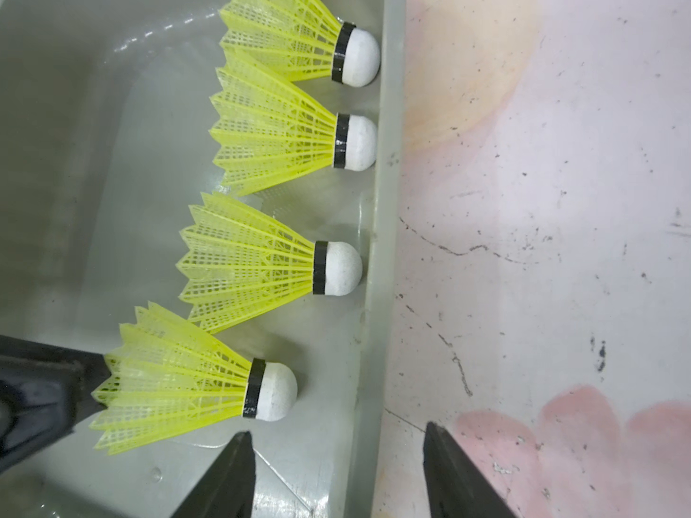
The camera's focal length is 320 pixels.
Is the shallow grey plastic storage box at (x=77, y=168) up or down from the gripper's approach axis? up
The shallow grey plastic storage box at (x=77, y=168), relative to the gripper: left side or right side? left
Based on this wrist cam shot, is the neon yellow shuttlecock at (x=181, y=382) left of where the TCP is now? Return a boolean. true
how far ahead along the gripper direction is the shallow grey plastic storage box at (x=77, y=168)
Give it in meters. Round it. ~0.17m
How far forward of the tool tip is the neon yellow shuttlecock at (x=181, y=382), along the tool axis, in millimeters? ~30mm
